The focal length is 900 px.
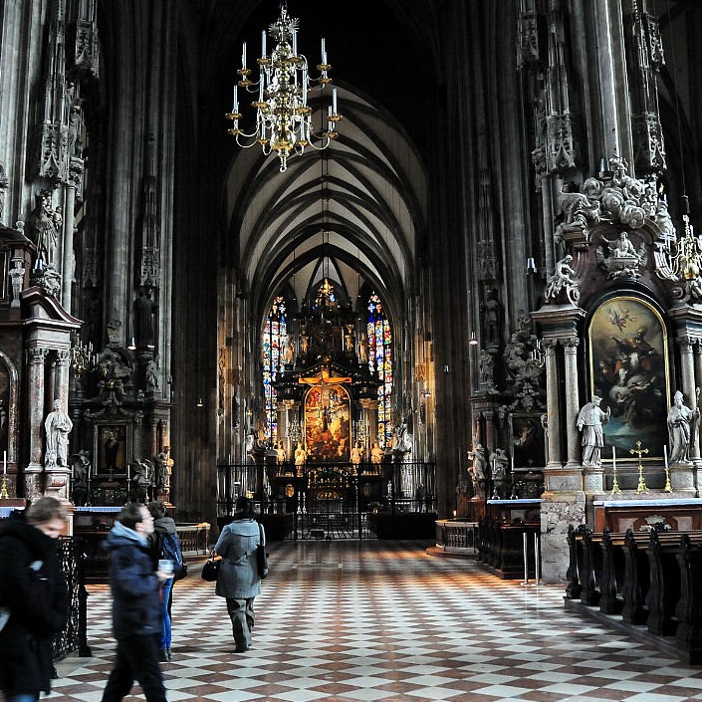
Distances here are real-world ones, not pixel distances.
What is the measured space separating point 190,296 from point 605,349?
19893mm

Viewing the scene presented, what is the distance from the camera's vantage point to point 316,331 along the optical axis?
2058 inches

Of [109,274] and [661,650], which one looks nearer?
[661,650]

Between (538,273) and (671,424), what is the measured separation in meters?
7.36

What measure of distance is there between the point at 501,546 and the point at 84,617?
9.13 meters

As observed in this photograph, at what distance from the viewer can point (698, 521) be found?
13395 mm

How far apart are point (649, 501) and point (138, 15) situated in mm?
18721

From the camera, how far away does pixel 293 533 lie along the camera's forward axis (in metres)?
32.3

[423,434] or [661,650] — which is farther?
[423,434]

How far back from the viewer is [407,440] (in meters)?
44.3

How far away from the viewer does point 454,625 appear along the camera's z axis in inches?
383

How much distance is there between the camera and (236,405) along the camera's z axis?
41737 mm

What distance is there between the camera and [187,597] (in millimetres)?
13297

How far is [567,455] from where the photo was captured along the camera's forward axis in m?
14.7

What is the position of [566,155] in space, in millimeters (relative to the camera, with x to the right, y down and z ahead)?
(3660, -3320, 15274)

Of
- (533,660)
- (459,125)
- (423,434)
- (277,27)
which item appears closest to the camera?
(533,660)

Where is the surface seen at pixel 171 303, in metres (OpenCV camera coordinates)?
(-5.14, -1.37, 25.83)

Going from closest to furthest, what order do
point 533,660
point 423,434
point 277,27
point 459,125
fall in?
point 533,660, point 277,27, point 459,125, point 423,434

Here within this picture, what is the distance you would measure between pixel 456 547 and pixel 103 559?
30.2 feet

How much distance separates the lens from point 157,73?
79.7ft

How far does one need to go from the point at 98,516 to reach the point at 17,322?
4.93m

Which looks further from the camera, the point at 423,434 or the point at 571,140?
the point at 423,434

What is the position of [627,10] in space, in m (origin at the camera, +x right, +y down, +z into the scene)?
(4.98, -6.13, 16.14)
